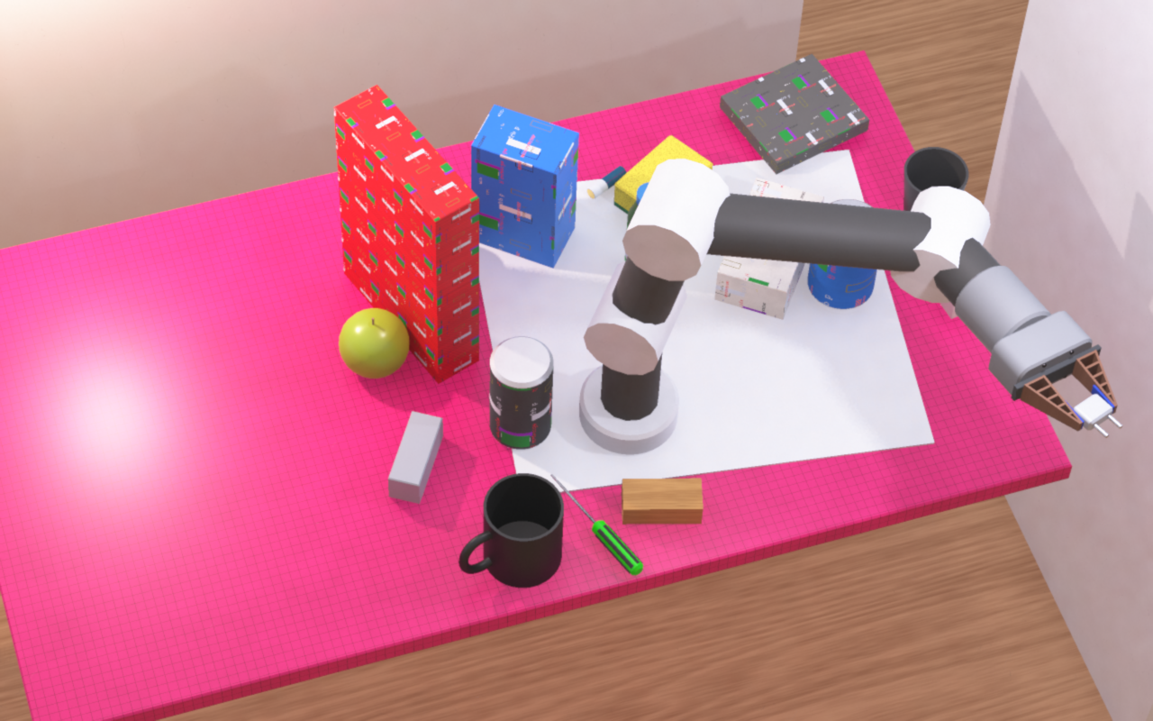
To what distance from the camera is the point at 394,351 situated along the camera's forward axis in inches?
124.23

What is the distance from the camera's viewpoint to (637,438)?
312.0 cm

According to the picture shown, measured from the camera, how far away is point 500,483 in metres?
3.019

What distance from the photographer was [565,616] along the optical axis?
391.7cm

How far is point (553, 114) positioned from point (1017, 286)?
0.948m

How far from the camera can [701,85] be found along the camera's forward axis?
3779mm

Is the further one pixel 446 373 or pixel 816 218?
pixel 446 373

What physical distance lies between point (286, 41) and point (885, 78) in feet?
4.246

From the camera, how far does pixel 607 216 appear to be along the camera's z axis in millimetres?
3333

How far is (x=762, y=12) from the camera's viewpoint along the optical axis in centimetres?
370.1

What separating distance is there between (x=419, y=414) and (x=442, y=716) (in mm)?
804

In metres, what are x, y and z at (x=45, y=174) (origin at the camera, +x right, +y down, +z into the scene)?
(-0.631, -0.221, 3.520)

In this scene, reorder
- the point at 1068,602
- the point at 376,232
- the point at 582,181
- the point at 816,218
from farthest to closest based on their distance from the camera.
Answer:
1. the point at 1068,602
2. the point at 582,181
3. the point at 376,232
4. the point at 816,218

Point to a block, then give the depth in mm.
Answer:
(415,457), 3097 mm

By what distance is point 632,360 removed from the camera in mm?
3015

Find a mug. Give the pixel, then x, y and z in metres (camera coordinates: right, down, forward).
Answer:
(519, 532), at (-0.060, 0.179, 3.085)

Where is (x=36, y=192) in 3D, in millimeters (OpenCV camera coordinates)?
(-645, -201, 3540)

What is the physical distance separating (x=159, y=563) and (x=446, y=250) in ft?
1.440

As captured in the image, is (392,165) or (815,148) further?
(815,148)
